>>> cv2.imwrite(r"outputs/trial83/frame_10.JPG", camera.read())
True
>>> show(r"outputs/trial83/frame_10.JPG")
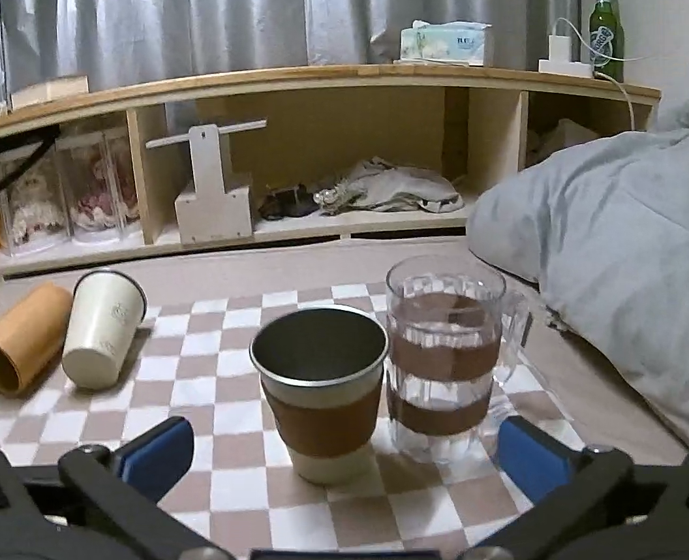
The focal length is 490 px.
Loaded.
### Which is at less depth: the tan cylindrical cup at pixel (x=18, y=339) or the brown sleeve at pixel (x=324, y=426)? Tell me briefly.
The brown sleeve is the nearer one.

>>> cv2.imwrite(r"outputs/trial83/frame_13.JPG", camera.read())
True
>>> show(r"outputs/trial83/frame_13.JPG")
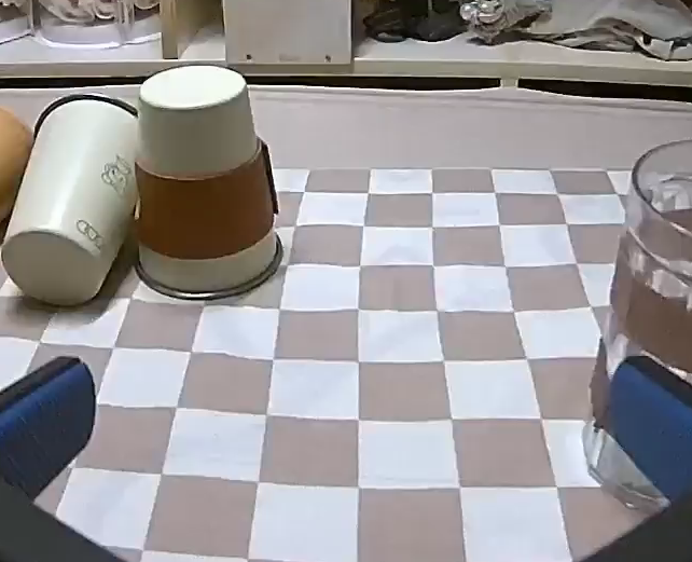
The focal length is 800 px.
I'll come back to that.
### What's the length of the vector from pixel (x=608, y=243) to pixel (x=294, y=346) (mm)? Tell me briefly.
Somewhere around 195 millimeters.

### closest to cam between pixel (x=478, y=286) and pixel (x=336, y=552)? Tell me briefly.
Pixel (x=336, y=552).

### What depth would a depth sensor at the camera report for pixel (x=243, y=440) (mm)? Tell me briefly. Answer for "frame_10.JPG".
Approximately 358 millimeters.

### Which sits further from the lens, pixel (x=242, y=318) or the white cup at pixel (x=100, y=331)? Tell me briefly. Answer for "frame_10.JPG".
Pixel (x=242, y=318) is more distant.

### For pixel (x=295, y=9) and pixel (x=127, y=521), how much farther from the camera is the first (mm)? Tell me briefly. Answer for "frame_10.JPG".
My estimate is 920 millimeters.

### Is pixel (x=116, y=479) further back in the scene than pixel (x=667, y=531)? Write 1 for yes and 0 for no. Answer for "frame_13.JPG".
1

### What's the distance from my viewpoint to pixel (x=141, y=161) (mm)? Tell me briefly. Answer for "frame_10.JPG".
771 millimeters from the camera.

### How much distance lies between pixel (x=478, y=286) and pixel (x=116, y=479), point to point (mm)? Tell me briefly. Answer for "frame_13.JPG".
It comes to 214 millimeters.

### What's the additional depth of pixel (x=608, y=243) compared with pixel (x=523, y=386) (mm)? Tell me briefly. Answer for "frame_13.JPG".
89 millimeters, approximately.

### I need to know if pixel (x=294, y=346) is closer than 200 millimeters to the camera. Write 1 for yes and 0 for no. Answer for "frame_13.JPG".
0

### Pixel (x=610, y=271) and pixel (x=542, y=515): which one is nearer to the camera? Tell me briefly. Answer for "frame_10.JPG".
Pixel (x=542, y=515) is closer to the camera.

